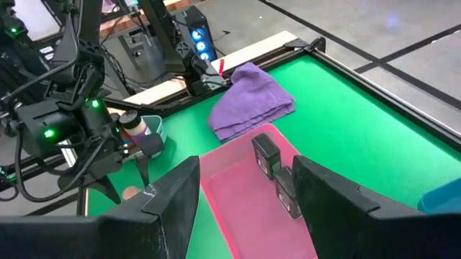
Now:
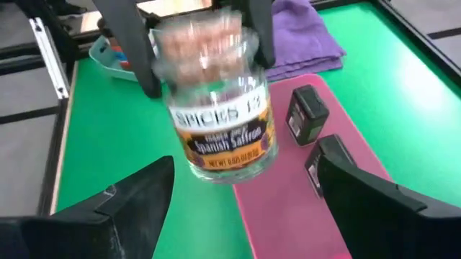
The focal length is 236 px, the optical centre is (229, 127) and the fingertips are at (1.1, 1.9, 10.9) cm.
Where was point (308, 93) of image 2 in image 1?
[263, 139]
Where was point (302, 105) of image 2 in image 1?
[259, 149]
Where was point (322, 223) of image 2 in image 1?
[296, 239]
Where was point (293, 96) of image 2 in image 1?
[253, 143]
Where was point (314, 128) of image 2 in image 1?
[274, 164]
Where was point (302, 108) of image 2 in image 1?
[260, 152]
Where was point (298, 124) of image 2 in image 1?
[263, 164]
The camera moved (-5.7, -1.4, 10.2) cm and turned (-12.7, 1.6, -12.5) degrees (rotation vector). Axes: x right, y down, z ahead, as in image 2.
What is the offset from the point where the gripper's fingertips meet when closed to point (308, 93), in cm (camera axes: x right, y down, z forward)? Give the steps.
In image 1: (263, 139)
Lens distortion: small
With the camera's turn undone = (263, 139) rotated by (12.7, -1.6, 12.5) degrees = (259, 93)
Disparity in x = 259 - 308 = -49 px
Pixels from centre = 259 - 229 = 30 px
Depth = (focal length * move right - pixels from centre * move ahead) / disparity = (236 * (-5.7) - 30 * 10.2) / (-49) = (-1345.2 - 306) / (-49) = -1651.2 / (-49) = 33.7 cm
Right of the camera = (x - centre x) * depth / focal length = (308 - 229) * 33.7 / 236 = 11.3 cm
Down from the camera = (y - centre y) * depth / focal length = (93 - 127) * 33.7 / 236 = -4.9 cm
From the fingertips = (right, down, depth) - fingertips = (11.3, -4.9, 33.7) - (1.1, 1.9, 10.9) = (10.2, -6.8, 22.8) cm
Between the fingers? no
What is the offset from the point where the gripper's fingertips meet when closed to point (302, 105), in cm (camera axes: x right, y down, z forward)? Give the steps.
In image 1: (259, 149)
Lens distortion: small
With the camera's turn undone = (259, 149) rotated by (12.7, -1.6, 12.5) degrees = (253, 102)
Disparity in x = 253 - 302 = -49 px
Pixels from centre = 253 - 229 = 24 px
Depth = (focal length * move right - pixels from centre * move ahead) / disparity = (236 * (-5.7) - 24 * 10.2) / (-49) = (-1345.2 - 244.8) / (-49) = -1590 / (-49) = 32.4 cm
Right of the camera = (x - centre x) * depth / focal length = (302 - 229) * 32.4 / 236 = 10.0 cm
Down from the camera = (y - centre y) * depth / focal length = (105 - 127) * 32.4 / 236 = -3.0 cm
From the fingertips = (right, down, depth) - fingertips = (10.0, -3.0, 32.4) - (1.1, 1.9, 10.9) = (8.9, -4.9, 21.5) cm
Between the fingers? no
